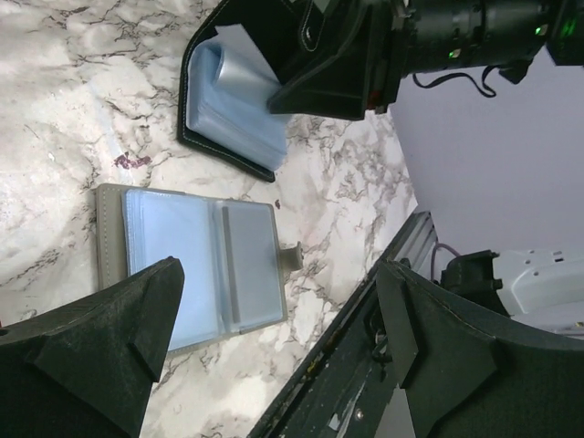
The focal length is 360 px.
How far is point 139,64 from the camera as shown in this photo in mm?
240

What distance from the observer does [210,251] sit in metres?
0.248

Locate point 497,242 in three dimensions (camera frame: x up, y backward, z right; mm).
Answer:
(-38, -713, 407)

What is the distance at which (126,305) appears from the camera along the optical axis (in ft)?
0.331

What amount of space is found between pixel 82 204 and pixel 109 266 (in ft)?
0.121

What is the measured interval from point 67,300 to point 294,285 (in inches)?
7.80

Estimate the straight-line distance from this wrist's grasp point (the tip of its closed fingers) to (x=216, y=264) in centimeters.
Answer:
11.3

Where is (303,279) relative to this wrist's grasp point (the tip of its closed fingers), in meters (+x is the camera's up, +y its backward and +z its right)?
(-0.036, -0.203, 0.015)

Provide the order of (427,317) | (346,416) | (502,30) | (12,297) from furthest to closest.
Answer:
(346,416), (502,30), (12,297), (427,317)

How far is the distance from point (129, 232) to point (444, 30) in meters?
0.244

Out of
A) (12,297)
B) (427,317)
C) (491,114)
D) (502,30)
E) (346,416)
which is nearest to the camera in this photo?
(427,317)

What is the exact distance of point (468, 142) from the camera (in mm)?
681

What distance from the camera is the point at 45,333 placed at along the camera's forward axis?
0.241 feet

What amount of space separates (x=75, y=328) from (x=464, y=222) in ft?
2.510

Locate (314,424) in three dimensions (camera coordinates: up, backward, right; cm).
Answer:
(-18.5, -32.7, 1.8)

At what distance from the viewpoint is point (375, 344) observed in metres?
0.442

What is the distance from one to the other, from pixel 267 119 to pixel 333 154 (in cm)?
16.4

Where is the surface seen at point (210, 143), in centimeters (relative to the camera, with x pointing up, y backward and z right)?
(6.0, -26.8, -6.4)

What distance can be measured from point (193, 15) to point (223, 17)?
46 mm

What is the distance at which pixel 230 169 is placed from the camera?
0.295 metres

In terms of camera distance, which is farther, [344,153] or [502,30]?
[344,153]

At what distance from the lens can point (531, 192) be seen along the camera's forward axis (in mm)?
655

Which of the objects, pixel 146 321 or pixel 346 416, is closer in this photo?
pixel 146 321

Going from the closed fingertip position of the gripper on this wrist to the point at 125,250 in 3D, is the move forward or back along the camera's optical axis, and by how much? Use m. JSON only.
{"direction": "forward", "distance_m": 0.051}

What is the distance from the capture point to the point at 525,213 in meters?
0.672

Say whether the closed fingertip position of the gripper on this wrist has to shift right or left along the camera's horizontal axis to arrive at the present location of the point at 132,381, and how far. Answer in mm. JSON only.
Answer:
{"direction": "left", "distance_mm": 42}

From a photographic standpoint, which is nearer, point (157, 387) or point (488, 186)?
point (157, 387)
